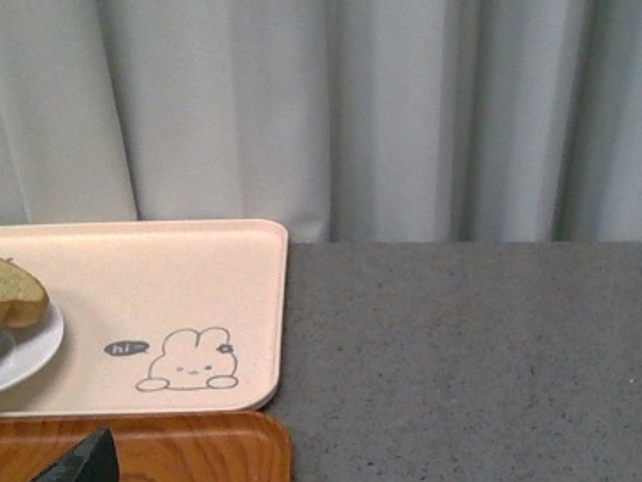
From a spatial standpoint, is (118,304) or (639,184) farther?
(639,184)

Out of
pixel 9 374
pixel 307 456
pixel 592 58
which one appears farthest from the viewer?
pixel 592 58

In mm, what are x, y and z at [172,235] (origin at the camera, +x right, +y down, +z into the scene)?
(-138, -4, 656)

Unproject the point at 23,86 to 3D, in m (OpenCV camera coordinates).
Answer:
(-0.242, -0.125, 0.581)

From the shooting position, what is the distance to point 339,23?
0.585m

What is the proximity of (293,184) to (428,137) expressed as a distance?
0.419ft

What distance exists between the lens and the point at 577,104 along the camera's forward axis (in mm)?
622

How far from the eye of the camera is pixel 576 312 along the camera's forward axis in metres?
0.536

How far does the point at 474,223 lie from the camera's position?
0.680 m

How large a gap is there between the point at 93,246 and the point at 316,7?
0.290 m

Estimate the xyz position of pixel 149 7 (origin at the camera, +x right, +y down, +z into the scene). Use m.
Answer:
(-0.135, -0.184, 0.566)

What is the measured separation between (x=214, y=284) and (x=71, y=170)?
0.172 m

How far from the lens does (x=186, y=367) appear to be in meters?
0.487

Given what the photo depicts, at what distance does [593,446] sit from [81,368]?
0.345m

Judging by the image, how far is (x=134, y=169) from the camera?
2.116 feet

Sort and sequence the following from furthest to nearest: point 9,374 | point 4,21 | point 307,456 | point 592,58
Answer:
1. point 592,58
2. point 4,21
3. point 9,374
4. point 307,456

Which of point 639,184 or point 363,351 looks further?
point 639,184

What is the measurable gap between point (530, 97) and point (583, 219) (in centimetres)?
14.5

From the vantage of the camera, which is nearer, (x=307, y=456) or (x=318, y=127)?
(x=307, y=456)

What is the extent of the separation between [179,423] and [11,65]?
13.08 inches

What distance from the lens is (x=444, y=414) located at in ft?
1.435

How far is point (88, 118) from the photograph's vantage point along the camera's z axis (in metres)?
0.603

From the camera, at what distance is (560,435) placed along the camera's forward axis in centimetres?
41.7
